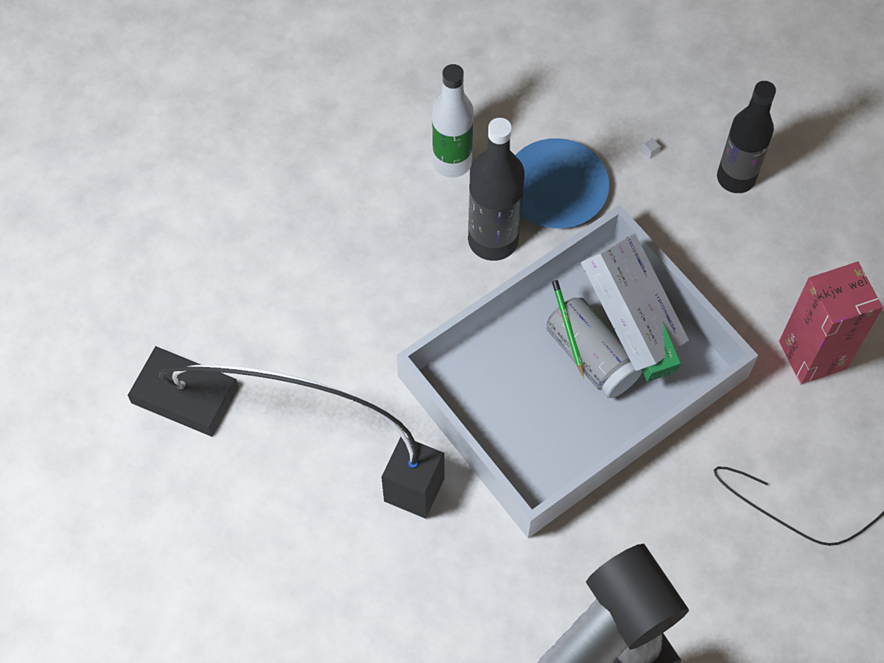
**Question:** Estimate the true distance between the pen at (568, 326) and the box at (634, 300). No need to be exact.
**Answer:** ~0.1 m.

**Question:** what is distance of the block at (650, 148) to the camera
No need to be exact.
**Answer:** ~2.3 m.

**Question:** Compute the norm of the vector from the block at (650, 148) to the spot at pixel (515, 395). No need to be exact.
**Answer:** ~0.5 m.

